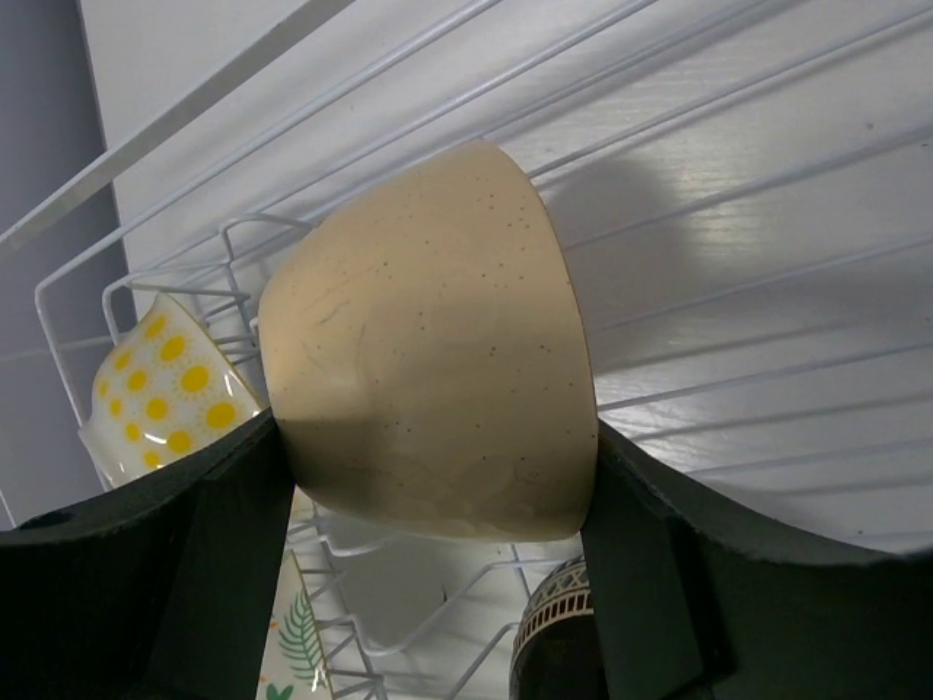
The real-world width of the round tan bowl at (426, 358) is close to 6.9 cm.
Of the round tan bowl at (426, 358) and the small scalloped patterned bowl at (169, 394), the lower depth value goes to the round tan bowl.
